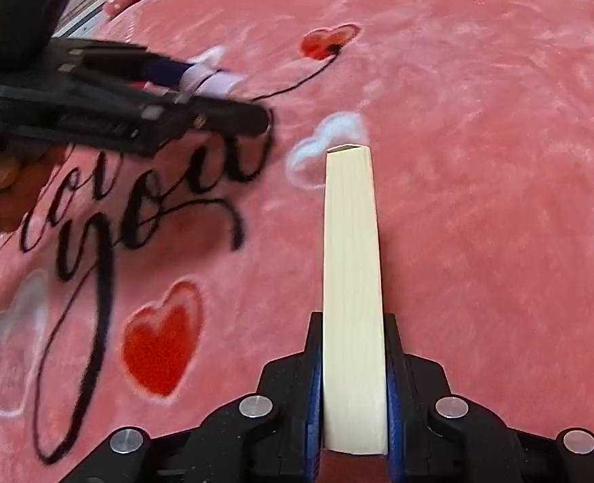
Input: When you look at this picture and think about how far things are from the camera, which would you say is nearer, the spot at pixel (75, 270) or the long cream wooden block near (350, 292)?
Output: the long cream wooden block near (350, 292)
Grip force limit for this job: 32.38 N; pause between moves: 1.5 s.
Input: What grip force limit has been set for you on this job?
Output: Your grip force limit is 32.38 N.
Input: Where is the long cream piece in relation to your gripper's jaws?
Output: It is between the two jaws of your gripper.
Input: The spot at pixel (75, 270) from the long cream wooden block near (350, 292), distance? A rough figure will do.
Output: 9 inches
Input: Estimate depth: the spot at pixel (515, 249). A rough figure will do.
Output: 5 inches
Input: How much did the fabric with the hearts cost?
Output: I can't tell what the fabric cost from the photo.
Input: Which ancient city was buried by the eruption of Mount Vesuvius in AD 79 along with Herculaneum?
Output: Pompeii
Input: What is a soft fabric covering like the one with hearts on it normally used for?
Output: Keeping warm or covering a bed
